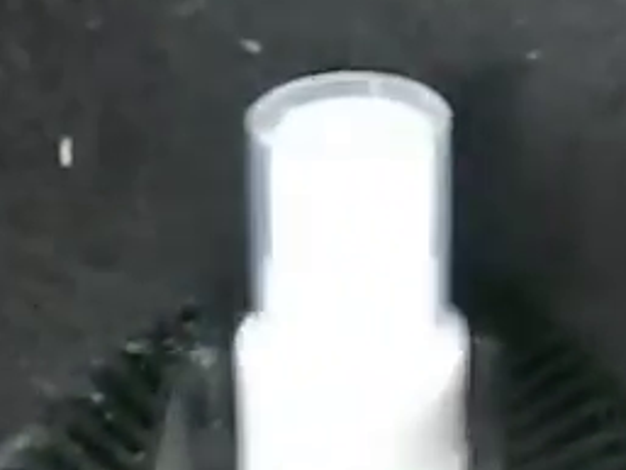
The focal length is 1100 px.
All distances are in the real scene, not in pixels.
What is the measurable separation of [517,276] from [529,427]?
26mm

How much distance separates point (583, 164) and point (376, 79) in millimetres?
26

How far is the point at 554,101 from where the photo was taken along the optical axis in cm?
11.9

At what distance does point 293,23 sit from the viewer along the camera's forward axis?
0.12m

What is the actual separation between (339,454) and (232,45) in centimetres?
4.5

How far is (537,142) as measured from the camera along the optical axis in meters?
0.12

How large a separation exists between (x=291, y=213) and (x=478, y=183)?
2.8 centimetres

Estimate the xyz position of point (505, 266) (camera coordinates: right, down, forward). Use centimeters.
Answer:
(2.3, 0.4, 13.2)

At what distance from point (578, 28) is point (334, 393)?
0.05 metres

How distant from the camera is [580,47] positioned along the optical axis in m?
0.11

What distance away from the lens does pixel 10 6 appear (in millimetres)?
117

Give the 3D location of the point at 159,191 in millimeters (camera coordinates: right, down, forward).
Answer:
(-18, -5, 128)

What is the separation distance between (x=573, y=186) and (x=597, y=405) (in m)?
0.03

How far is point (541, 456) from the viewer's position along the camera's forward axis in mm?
107

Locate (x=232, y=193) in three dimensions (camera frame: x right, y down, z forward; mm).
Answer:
(-9, -5, 128)

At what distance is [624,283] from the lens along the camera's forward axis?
0.433ft

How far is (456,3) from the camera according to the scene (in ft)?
0.37

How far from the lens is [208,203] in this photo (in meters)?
0.13
